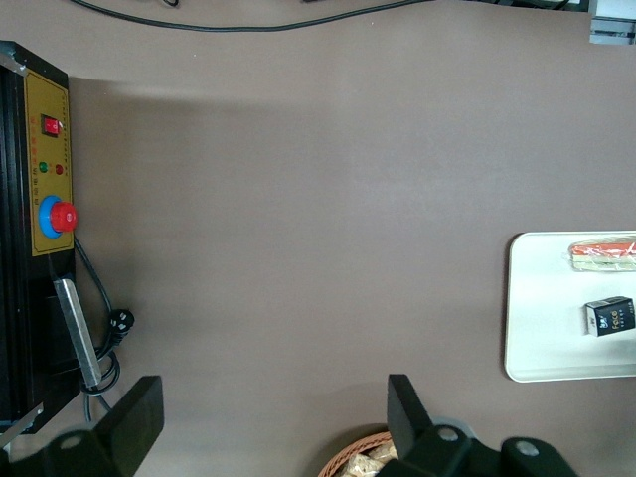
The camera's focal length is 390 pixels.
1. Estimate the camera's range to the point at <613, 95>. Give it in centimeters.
About 62.9 cm.
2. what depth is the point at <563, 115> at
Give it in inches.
About 24.5 in.
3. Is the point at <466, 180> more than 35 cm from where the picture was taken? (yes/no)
Yes.
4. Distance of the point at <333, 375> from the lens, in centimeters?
Looks like 63.0 cm.
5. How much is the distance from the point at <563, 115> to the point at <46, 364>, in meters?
My estimate is 0.829 m.
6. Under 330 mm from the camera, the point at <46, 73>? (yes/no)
No.
